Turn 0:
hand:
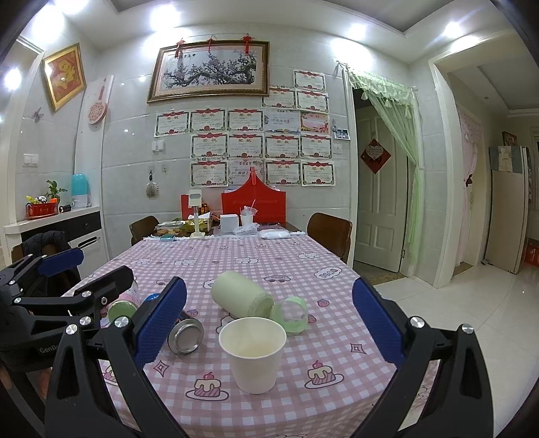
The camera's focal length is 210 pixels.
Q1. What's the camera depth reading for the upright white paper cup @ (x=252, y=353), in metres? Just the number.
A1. 0.23

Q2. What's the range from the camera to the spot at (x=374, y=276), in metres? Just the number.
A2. 2.03

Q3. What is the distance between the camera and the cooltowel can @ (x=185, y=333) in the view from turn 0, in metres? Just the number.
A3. 0.25

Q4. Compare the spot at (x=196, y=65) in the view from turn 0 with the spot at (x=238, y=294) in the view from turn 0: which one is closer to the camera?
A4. spot at (x=238, y=294) in the view from turn 0

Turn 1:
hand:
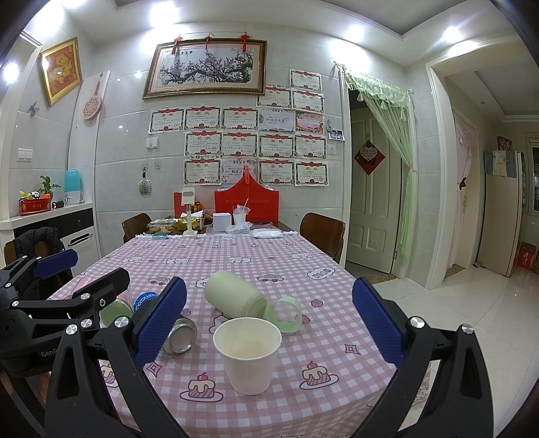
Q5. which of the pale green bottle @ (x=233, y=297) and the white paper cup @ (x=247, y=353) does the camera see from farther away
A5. pale green bottle

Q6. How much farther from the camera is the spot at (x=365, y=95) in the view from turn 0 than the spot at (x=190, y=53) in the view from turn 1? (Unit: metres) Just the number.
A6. 0.27

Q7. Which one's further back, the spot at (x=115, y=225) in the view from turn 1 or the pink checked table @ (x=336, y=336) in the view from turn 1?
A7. spot at (x=115, y=225) in the view from turn 1

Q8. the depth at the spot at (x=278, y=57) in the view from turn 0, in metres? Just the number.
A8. 1.35

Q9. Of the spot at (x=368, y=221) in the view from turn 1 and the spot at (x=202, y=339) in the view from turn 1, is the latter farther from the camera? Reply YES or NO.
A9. NO

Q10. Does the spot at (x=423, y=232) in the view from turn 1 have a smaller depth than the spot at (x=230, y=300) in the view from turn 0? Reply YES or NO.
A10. NO

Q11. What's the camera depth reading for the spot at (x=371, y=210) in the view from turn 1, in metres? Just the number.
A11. 2.24

